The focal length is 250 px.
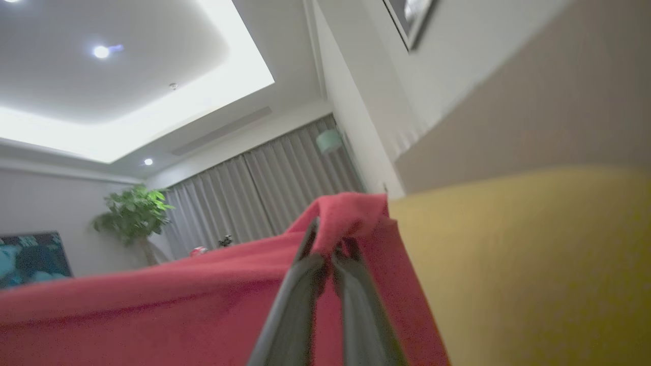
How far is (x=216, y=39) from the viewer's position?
2.043 metres

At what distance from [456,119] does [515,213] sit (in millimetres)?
515

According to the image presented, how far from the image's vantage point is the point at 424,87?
4.442 ft

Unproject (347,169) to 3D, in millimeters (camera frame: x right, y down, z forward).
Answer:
(303, -486, 3539)

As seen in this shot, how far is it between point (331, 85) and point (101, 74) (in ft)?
6.549

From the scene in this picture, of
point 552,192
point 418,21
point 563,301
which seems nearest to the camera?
point 563,301

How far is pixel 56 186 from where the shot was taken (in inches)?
96.42

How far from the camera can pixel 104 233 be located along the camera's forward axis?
9.067ft

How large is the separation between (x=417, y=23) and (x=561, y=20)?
94.1 centimetres

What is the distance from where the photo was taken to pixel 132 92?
7.304 feet

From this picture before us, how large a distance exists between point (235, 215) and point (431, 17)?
328.6cm

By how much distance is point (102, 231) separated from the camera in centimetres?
275.2

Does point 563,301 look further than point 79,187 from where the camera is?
No

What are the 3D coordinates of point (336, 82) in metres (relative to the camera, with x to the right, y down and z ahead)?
(0.094, -1.105, 2.290)

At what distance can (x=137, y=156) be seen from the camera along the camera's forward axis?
125.31 inches

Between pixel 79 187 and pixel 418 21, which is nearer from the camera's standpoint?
pixel 418 21

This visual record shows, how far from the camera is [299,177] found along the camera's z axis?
3.599 metres

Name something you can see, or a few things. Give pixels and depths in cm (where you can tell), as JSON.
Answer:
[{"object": "yellow cushion", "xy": [534, 265], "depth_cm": 26.5}, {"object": "garment", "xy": [153, 310]}]
